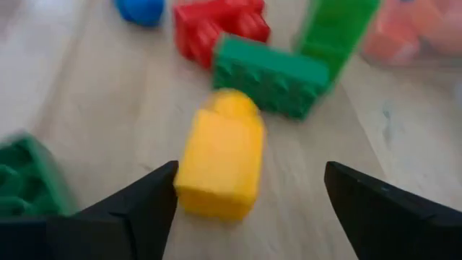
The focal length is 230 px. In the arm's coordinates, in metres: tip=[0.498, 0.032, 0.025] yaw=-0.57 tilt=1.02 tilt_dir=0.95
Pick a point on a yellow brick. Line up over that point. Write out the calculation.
Yellow brick: at (219, 156)
Where the gripper would land: (255, 171)
Gap right in the picture ≈ -0.017 m
Gap up in the picture ≈ -0.004 m
Picture right, in the arm's axes = (cos(yaw), sin(yaw)) = (cos(-0.57), sin(-0.57)) = (0.842, -0.540)
Picture up, in the arm's axes = (-sin(yaw), cos(yaw)) = (0.540, 0.842)
Move = gap right × picture right + gap up × picture up = -0.017 × (0.842, -0.540) + (-0.004) × (0.540, 0.842) = (-0.016, 0.006) m
Goal = tip + move = (0.498, 0.032) + (-0.016, 0.006) = (0.482, 0.038) m
Distance to move = √((-0.016)² + 0.006²) = 0.017 m
Lined up to begin with (within 0.02 m)? 0.017 < 0.02, so yes
